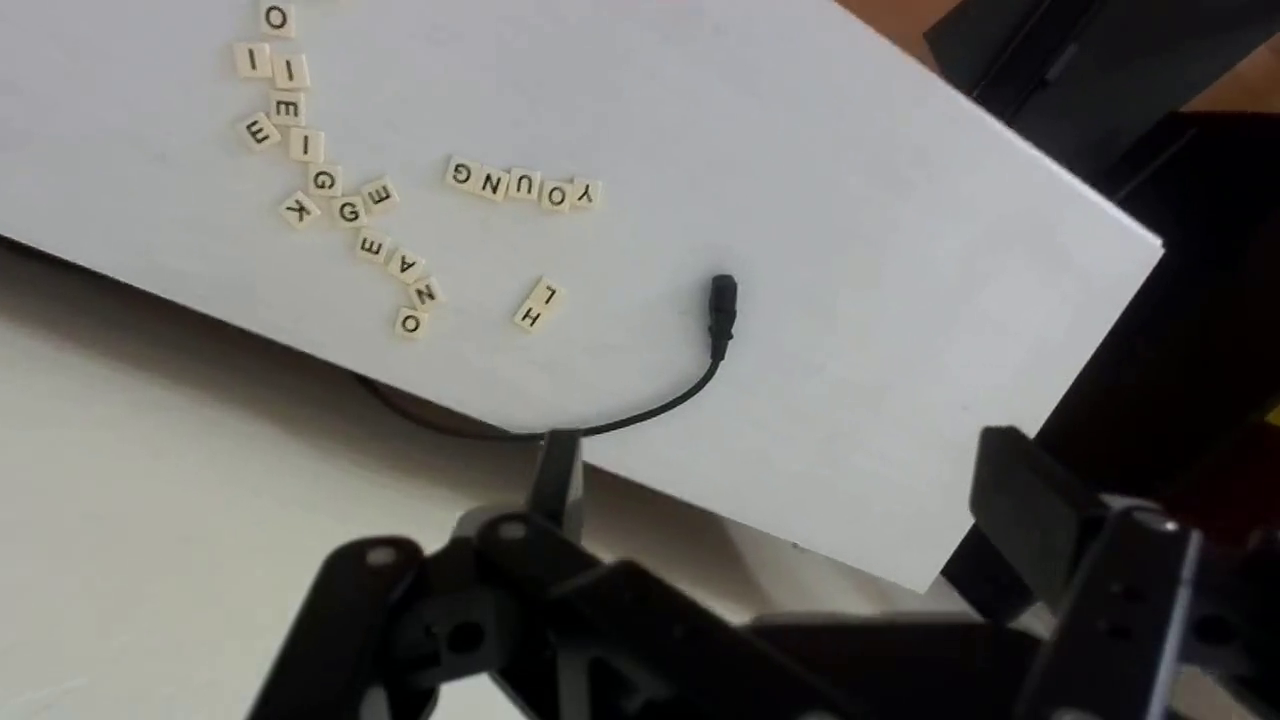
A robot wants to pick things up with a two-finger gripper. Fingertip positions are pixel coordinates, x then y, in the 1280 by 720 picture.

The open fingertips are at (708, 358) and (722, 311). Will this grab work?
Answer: No

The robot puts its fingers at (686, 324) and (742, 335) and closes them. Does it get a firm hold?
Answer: Yes

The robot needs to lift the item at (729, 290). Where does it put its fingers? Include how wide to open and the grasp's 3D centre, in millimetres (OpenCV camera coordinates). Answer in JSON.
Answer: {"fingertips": [[691, 334], [738, 336]], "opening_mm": 37, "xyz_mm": [51, -22, 537]}

